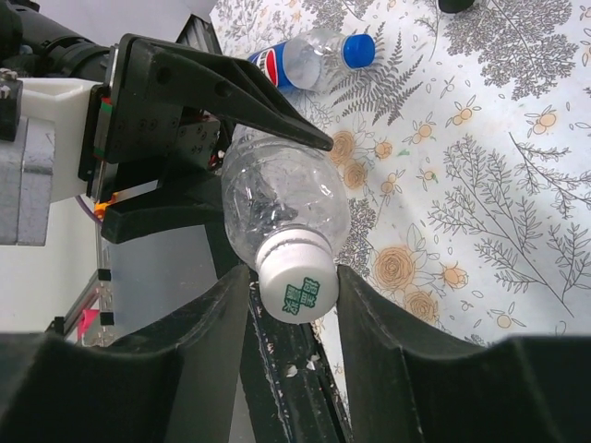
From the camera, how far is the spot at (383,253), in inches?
about 13.3 inches
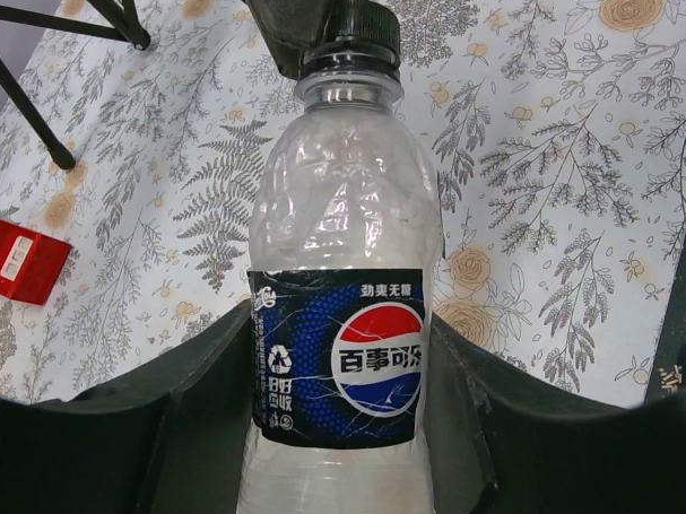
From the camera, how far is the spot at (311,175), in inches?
about 4.2 inches
